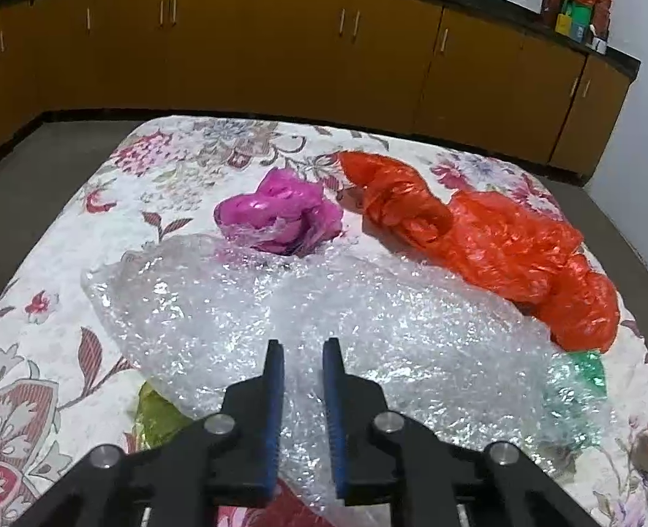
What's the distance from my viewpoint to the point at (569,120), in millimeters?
Roughly 1545 mm.
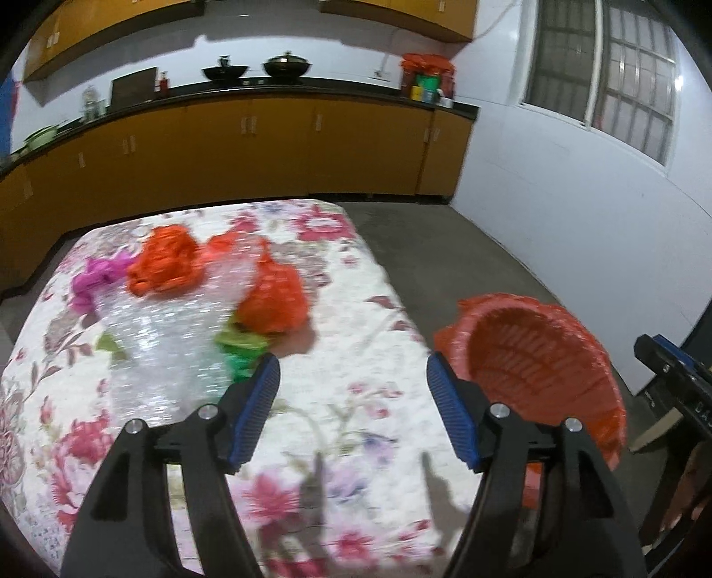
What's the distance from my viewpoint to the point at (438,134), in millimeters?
Roughly 1632 mm.
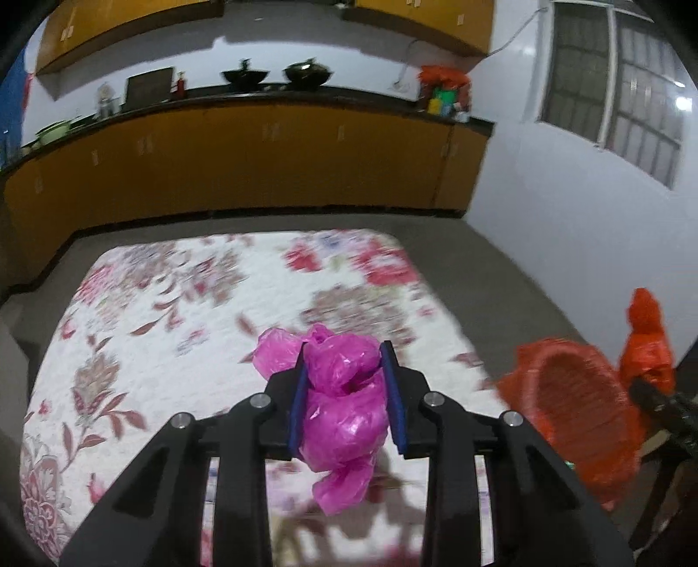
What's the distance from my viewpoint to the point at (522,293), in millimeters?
Roughly 1332 mm.
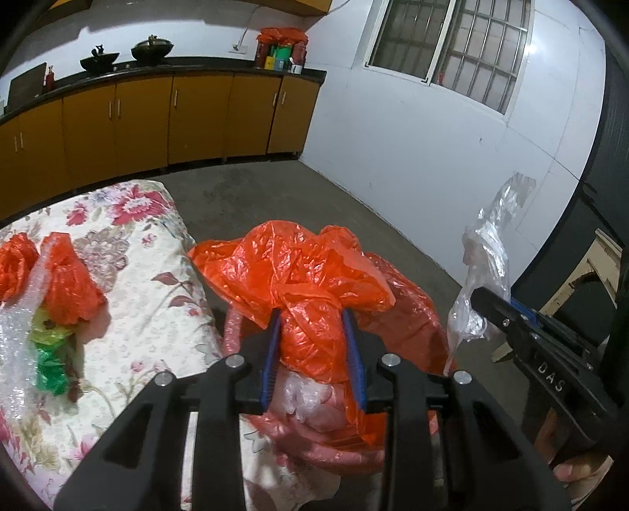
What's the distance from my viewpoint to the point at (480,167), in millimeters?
Roughly 997 mm.
